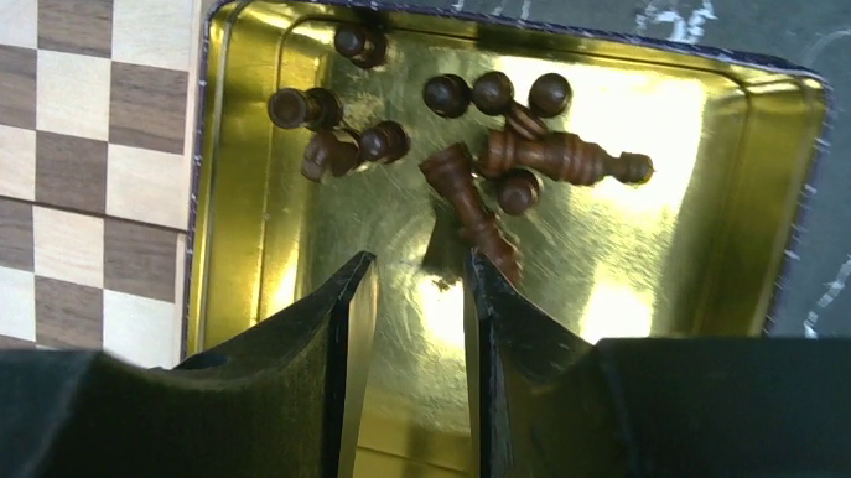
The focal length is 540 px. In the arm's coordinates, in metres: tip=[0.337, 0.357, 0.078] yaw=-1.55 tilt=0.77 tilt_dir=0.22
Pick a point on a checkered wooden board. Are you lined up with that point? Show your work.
Checkered wooden board: at (58, 21)
Spot straight below the gripper: (449, 229)
Gap right in the picture ≈ -0.138 m
Gap up in the picture ≈ 0.077 m
Picture right, in the arm's axes = (cos(yaw), sin(yaw)) = (cos(-1.55), sin(-1.55)) = (0.021, -1.000)
Picture up, in the arm's axes = (-sin(yaw), cos(yaw)) = (1.000, 0.021)
Move = gap right × picture right + gap up × picture up = -0.138 × (0.021, -1.000) + 0.077 × (1.000, 0.021) = (0.074, 0.140) m
New position = tip + move = (0.337, 0.357) + (0.074, 0.140) = (0.411, 0.497) m
Length of the move = √(0.074² + 0.140²) = 0.158 m
Lined up (within 0.02 m)? 0.158 ≥ 0.02, so no
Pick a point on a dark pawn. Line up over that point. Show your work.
Dark pawn: at (445, 92)
Spot straight below the gripper: (449, 229)
Gap right in the picture ≈ 0.003 m
Gap up in the picture ≈ 0.049 m
Picture right, in the arm's axes = (cos(yaw), sin(yaw)) = (cos(-1.55), sin(-1.55)) = (0.021, -1.000)
Picture up, in the arm's axes = (-sin(yaw), cos(yaw)) = (1.000, 0.021)
Move = gap right × picture right + gap up × picture up = 0.003 × (0.021, -1.000) + 0.049 × (1.000, 0.021) = (0.049, -0.002) m
New position = tip + move = (0.337, 0.357) + (0.049, -0.002) = (0.386, 0.355) m
Length of the move = √(0.049² + (-0.002)²) = 0.049 m
Lined up before the move (within 0.02 m)? 0.049 ≥ 0.02, so no
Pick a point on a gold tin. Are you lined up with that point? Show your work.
Gold tin: at (653, 256)
Spot straight below the gripper: (449, 229)
Gap right in the picture ≈ 0.074 m
Gap up in the picture ≈ -0.009 m
Picture right, in the arm's axes = (cos(yaw), sin(yaw)) = (cos(-1.55), sin(-1.55)) = (0.021, -1.000)
Picture up, in the arm's axes = (-sin(yaw), cos(yaw)) = (1.000, 0.021)
Move = gap right × picture right + gap up × picture up = 0.074 × (0.021, -1.000) + (-0.009) × (1.000, 0.021) = (-0.007, -0.074) m
New position = tip + move = (0.337, 0.357) + (-0.007, -0.074) = (0.330, 0.283) m
Length of the move = √((-0.007)² + (-0.074)²) = 0.074 m
Lined up (within 0.02 m)? 0.074 ≥ 0.02, so no
